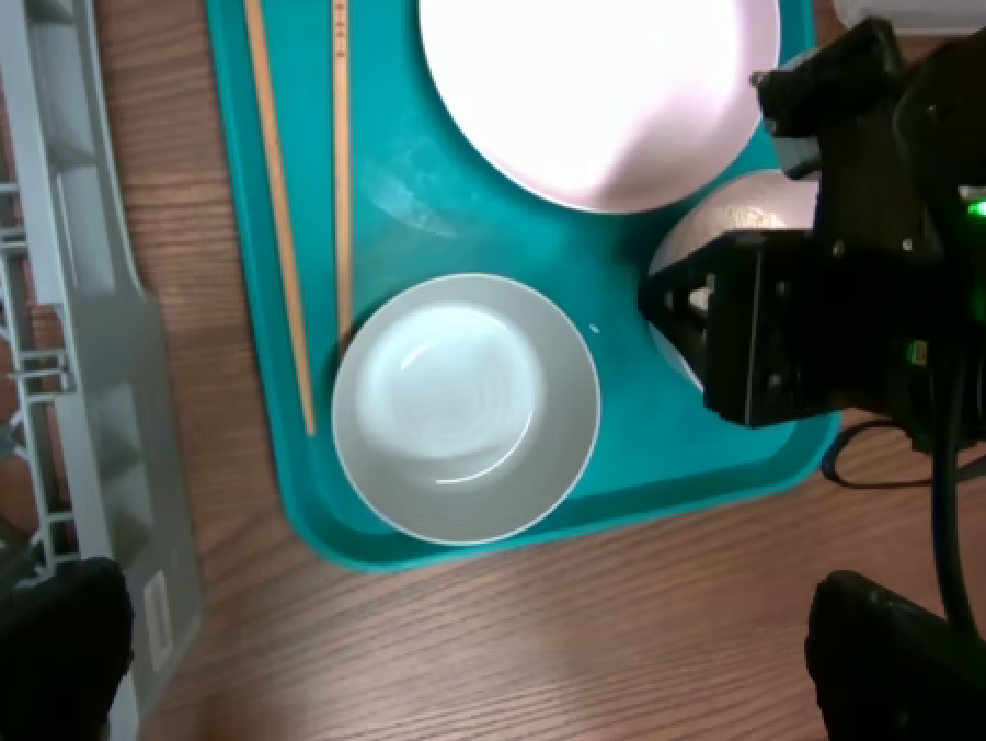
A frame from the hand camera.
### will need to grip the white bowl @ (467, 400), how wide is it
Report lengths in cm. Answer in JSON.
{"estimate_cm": 12.7}

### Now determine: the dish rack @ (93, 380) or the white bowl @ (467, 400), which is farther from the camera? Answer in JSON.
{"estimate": "white bowl"}

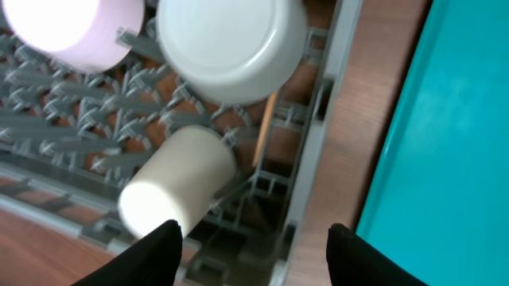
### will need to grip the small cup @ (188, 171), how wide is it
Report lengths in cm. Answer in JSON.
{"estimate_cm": 6.5}

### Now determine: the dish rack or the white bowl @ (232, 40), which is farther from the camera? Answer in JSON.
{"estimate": "dish rack"}

